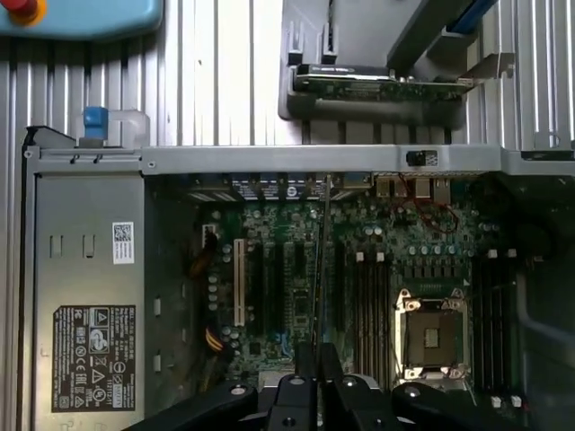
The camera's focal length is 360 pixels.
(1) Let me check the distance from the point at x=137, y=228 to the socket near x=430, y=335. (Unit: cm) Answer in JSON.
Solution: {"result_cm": 30.6}
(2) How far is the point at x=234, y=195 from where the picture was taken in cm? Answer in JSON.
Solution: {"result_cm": 31.0}
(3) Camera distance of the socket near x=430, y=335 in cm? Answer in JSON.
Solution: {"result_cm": 36.6}
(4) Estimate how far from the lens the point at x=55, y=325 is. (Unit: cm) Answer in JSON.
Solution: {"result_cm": 21.3}
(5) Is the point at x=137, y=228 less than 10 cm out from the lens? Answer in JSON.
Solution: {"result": false}
